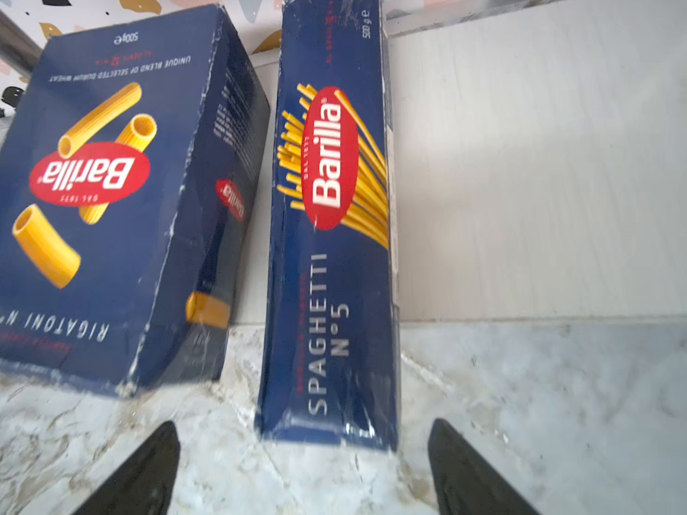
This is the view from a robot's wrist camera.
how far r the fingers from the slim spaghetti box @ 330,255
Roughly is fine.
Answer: About 3 in
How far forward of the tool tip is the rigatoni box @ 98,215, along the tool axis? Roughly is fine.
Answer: About 4 in
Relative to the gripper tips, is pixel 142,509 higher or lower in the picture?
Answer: Lower
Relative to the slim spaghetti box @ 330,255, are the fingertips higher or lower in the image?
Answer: Lower
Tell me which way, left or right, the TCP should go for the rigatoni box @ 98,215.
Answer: Left
